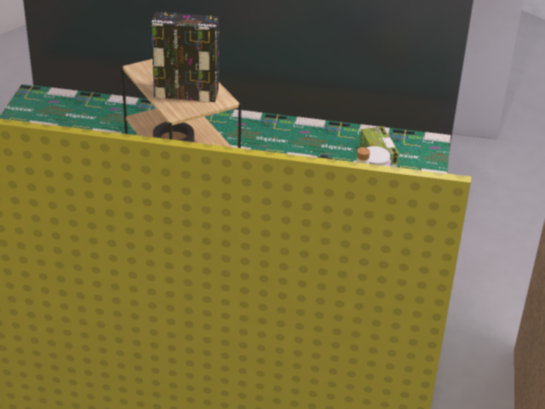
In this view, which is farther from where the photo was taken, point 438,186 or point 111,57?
point 111,57

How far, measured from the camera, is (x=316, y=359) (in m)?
2.50

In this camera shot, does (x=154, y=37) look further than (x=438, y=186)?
Yes

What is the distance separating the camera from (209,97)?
2.67m

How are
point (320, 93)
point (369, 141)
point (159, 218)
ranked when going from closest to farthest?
point (159, 218) → point (369, 141) → point (320, 93)

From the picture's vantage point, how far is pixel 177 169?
223.6cm

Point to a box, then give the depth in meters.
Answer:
(185,56), 2.609 meters

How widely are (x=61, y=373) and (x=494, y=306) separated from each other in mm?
1718

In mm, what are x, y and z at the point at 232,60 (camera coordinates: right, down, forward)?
(-121, -433, 3270)

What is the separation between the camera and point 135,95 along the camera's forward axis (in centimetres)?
340.5

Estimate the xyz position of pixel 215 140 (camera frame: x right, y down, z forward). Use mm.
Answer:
(-147, -166, 2822)

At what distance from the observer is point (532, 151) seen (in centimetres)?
457.3

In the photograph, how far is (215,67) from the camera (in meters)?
2.63

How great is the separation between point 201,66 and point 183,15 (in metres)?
0.13

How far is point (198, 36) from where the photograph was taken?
257.2 centimetres

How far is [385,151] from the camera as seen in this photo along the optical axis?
283.2 cm

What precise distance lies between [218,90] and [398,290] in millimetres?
731

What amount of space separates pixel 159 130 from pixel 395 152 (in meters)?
0.64
